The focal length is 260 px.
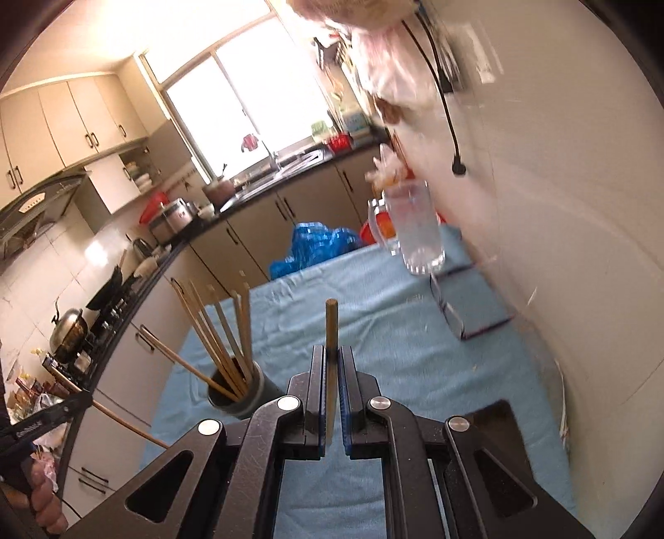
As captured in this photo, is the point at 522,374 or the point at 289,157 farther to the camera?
the point at 289,157

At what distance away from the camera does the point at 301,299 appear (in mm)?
531

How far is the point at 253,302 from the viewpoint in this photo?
1.976 ft

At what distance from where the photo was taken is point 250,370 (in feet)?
0.895

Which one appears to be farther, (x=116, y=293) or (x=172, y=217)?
(x=172, y=217)

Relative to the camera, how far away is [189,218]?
152.6 cm

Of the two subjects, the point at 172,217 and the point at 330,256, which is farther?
the point at 172,217

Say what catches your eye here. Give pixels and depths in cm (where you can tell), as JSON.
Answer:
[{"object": "black phone", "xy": [498, 427], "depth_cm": 19.7}, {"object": "glass mug", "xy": [415, 232]}, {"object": "dark grey holder", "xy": [242, 394]}]

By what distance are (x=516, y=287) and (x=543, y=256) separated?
0.558 feet

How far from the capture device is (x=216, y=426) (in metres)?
0.062

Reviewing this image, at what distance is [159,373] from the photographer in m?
1.008

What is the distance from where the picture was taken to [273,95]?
1.471 m

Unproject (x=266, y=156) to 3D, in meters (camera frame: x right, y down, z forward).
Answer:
(-0.480, -1.016, 1.775)

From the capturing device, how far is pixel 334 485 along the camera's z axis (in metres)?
0.232

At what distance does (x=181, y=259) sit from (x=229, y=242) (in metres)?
0.342

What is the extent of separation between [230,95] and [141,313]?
1655 mm

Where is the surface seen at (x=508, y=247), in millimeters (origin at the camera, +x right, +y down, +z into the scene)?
(391, -85, 444)

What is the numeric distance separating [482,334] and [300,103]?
75.38 inches
